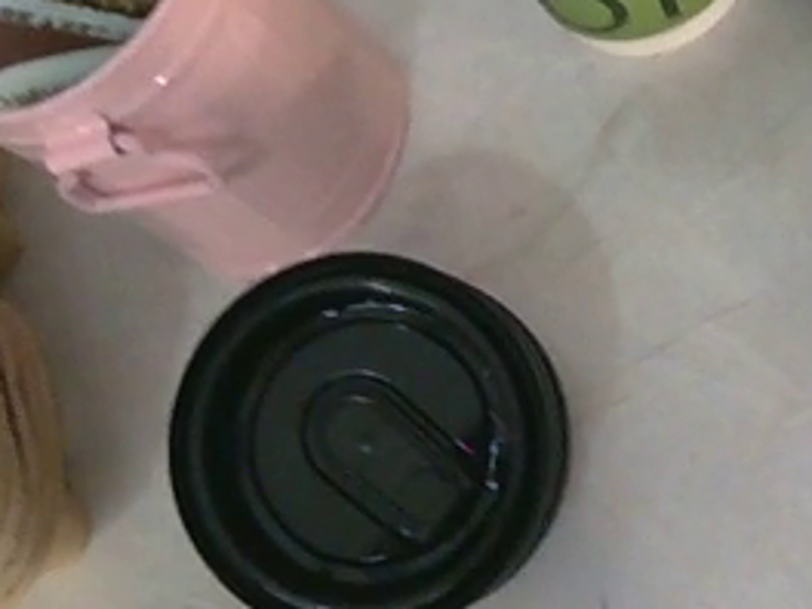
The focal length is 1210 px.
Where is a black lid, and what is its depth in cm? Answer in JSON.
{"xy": [370, 441], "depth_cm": 29.8}
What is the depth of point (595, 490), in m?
0.317
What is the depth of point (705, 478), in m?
0.307
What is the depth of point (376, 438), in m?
0.298
